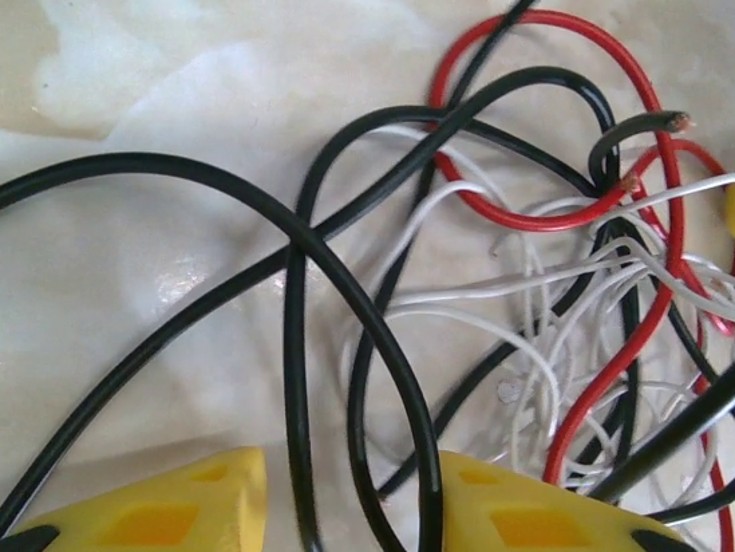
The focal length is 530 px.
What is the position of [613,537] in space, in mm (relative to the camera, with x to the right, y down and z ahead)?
(30, 31, 64)

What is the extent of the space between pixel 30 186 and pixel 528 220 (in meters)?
0.10

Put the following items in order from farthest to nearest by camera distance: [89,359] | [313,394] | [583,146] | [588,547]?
[583,146] → [313,394] → [89,359] → [588,547]

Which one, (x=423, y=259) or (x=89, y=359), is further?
(x=423, y=259)

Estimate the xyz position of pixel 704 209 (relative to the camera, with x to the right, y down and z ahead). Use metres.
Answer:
(0.108, -0.021, 0.174)

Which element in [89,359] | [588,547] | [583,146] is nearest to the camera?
[588,547]

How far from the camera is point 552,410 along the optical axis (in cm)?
12.6

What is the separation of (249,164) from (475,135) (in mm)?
57

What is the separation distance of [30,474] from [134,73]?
0.07m

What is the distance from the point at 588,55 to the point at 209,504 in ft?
0.48

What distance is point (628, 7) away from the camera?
0.16 metres

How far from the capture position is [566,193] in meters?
0.14

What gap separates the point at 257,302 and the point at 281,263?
0.01 m

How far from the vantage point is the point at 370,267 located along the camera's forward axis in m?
0.11

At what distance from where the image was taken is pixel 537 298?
13.3 centimetres

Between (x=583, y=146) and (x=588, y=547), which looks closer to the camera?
(x=588, y=547)

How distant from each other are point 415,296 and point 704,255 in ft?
0.37

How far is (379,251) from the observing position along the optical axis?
4.44 inches

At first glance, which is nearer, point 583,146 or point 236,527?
point 236,527

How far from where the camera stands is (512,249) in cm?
13.1

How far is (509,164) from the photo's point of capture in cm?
13.2

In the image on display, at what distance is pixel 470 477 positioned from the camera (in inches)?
3.19

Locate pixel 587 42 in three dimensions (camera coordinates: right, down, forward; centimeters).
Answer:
(6.0, -6.4, 14.8)
